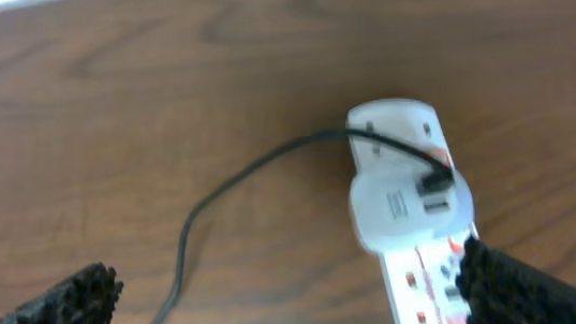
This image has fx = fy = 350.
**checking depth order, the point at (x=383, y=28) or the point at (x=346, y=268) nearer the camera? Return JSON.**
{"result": "point at (x=346, y=268)"}

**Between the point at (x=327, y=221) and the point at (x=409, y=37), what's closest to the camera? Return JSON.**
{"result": "point at (x=327, y=221)"}

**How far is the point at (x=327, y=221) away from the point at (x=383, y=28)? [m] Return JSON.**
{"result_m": 0.187}

